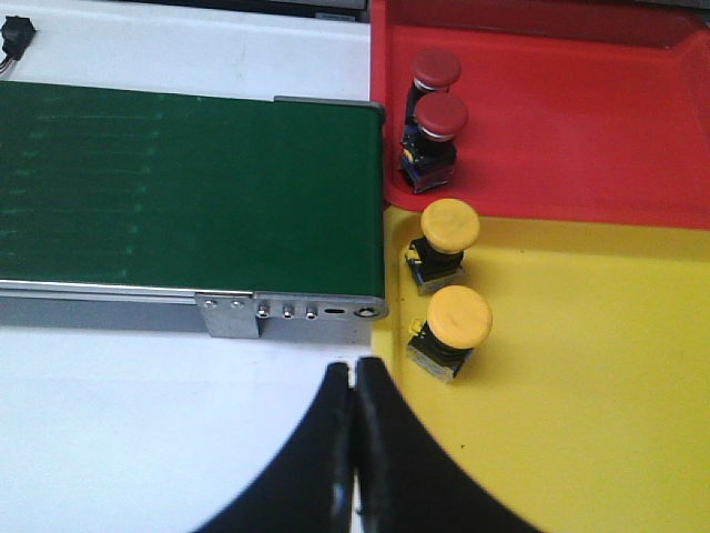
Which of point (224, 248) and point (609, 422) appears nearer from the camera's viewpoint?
point (224, 248)

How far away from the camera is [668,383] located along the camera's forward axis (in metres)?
0.382

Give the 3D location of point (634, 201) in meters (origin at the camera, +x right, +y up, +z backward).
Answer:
(0.232, 0.043, -0.453)

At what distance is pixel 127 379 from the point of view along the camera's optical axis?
358 mm

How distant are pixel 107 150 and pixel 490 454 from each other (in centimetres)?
31.5

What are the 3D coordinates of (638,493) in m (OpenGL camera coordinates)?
(0.179, -0.150, -0.345)

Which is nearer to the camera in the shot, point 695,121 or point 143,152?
point 143,152

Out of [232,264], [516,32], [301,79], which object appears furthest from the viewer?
[516,32]

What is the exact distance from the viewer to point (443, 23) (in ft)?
1.749

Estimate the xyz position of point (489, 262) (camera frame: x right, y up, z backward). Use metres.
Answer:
(0.106, -0.007, -0.418)

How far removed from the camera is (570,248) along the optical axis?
422 millimetres

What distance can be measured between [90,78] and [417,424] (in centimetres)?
49.0

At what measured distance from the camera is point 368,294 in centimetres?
32.4

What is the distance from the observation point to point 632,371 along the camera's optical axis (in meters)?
0.384

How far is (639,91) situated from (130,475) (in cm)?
52.6

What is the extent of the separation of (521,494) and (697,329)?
0.186 metres

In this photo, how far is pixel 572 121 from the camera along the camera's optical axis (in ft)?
1.616

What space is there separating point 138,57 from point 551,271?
39.9cm

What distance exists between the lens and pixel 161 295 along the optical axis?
0.321 m

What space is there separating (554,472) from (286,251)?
218 mm

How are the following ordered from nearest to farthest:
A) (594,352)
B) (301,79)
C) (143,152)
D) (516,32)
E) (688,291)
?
(143,152)
(594,352)
(688,291)
(301,79)
(516,32)

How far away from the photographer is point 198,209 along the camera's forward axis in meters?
0.344

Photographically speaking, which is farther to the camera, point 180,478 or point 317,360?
point 317,360
